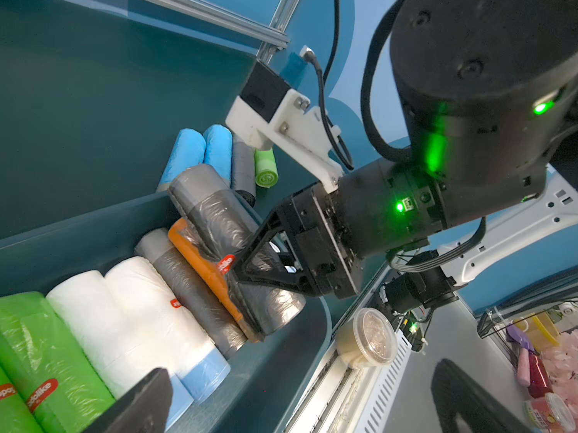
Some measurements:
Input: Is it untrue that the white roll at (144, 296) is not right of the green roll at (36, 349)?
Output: Yes
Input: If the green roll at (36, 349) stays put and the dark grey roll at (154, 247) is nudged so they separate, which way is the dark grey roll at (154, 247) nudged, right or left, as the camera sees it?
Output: Right
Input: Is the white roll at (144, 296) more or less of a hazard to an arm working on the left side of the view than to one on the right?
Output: More
